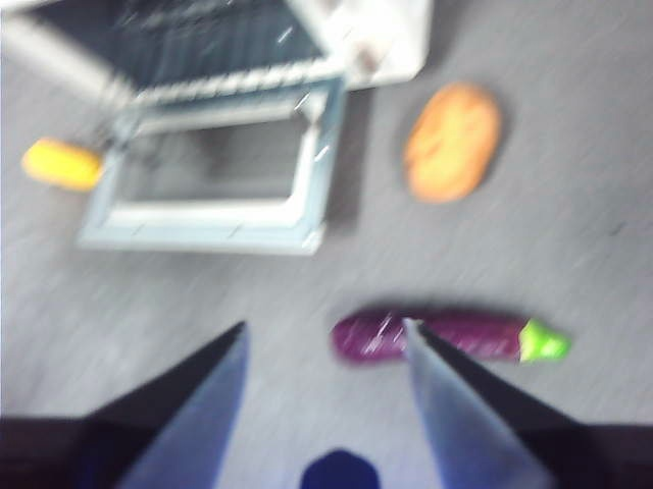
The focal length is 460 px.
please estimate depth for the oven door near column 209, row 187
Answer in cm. roughly 50.9 centimetres
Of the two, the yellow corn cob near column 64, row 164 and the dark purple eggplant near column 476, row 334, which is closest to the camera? the dark purple eggplant
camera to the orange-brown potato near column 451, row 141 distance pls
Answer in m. roughly 0.345 metres
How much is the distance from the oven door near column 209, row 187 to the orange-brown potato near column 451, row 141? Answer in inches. roughly 11.0 inches
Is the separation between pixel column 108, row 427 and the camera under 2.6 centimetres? no
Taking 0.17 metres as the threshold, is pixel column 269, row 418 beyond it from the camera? yes
